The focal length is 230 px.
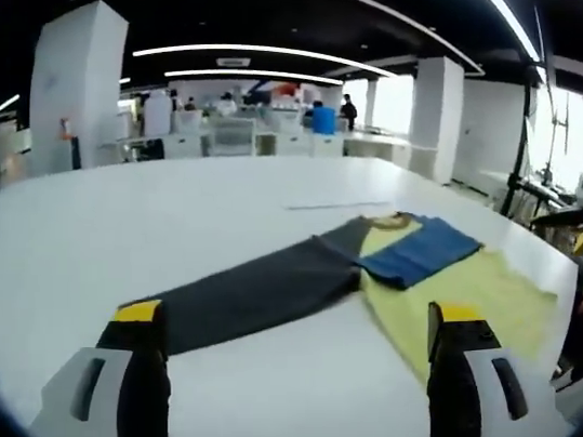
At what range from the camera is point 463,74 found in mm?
3030

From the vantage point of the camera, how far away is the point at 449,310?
0.08 meters

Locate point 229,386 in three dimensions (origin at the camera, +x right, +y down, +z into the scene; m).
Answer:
(-0.054, 0.146, 0.155)

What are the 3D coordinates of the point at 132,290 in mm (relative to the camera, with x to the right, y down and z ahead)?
(-208, 96, 237)

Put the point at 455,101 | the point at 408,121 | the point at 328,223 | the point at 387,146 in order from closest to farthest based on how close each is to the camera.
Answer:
the point at 328,223 → the point at 387,146 → the point at 455,101 → the point at 408,121

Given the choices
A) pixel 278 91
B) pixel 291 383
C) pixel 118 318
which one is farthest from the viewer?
pixel 278 91

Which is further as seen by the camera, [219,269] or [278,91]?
[278,91]

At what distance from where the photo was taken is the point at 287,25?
120.26 inches

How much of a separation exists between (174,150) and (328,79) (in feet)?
18.62

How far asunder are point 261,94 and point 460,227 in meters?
6.36

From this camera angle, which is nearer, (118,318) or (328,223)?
(118,318)

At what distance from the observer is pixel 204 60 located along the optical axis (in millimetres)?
4881

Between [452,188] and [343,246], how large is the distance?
4.55 m

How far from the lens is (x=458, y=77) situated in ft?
9.95

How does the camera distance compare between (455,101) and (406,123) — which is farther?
(406,123)

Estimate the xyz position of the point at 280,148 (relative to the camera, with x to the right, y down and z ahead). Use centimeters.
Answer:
(-11.7, -73.8, 236.0)

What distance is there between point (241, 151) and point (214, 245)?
2.02 m

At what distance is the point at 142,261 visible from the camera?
29.4 cm

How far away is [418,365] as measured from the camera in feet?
0.56

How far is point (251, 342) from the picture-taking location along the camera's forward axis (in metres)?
0.20

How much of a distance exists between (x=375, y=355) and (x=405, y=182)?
2.517ft

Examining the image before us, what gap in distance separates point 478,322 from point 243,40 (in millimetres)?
5396

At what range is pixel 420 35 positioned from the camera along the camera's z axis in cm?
247.6
